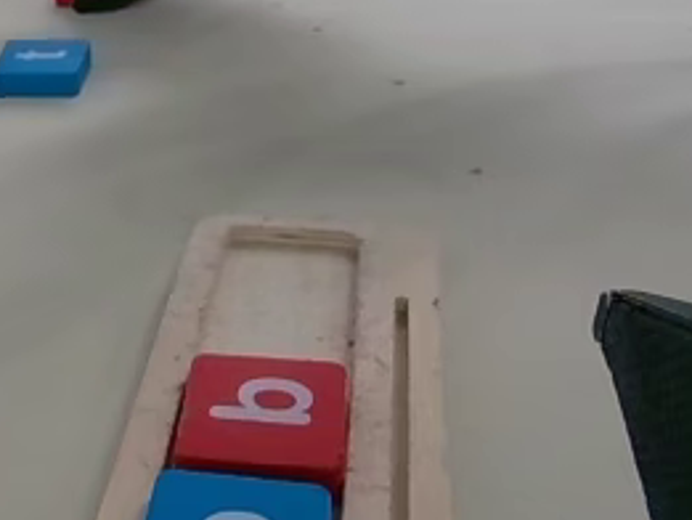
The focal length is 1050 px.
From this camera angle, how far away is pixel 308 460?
0.583 ft

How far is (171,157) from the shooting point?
0.299 m

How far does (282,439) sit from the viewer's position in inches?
7.16

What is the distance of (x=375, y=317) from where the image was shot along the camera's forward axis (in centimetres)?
22.3

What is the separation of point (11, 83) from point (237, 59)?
7.8cm

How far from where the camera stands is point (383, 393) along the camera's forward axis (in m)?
0.200

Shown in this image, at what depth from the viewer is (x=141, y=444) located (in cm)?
18.5

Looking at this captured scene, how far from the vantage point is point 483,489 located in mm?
189

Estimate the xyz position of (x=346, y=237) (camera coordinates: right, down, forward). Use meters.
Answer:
(-0.001, -0.005, 0.253)

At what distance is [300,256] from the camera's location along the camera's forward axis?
0.809 feet

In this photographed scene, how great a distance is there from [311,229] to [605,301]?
0.152 meters

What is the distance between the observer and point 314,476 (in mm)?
177

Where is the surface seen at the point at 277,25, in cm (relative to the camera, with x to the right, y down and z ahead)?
(-2.6, -8.6, 38.4)

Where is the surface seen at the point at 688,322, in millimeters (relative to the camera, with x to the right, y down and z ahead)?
(28, 5, 92)
